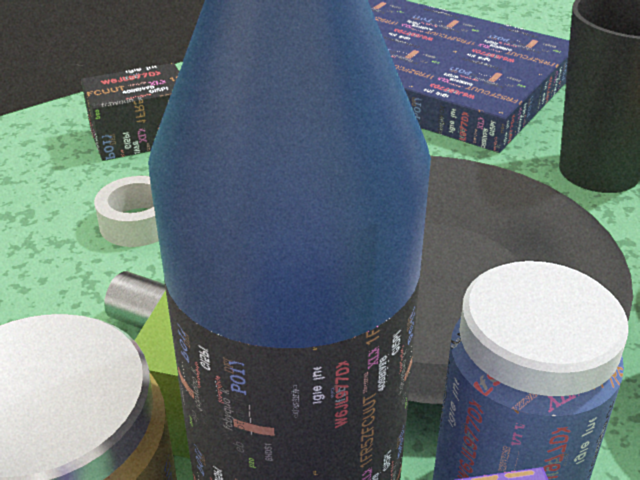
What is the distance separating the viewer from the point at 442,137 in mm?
597

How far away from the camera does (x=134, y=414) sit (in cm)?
26.9

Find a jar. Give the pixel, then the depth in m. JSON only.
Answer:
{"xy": [530, 374], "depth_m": 0.270}

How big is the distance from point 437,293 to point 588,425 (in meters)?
0.179

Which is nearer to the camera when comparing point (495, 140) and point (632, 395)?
point (632, 395)

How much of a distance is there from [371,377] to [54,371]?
0.113 m

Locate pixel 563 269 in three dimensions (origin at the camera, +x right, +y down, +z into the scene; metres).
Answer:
(0.088, 0.011, 0.305)

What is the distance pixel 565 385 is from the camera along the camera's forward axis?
0.889 ft

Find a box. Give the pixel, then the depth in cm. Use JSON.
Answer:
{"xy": [128, 108], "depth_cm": 55.6}

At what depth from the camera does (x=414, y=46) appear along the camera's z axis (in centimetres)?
65.1

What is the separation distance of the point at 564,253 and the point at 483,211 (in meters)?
0.059

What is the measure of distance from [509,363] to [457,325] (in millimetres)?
40

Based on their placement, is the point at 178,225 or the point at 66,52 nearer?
the point at 178,225

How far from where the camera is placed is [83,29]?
2.597 feet

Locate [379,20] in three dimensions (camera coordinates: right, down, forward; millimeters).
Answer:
(49, -180, 690)

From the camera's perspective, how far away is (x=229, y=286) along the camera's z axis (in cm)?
21.1

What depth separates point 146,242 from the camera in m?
0.497

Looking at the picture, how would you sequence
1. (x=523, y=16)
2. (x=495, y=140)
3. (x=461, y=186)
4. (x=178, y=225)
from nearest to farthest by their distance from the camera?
1. (x=178, y=225)
2. (x=461, y=186)
3. (x=495, y=140)
4. (x=523, y=16)

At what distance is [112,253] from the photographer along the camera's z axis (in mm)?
492
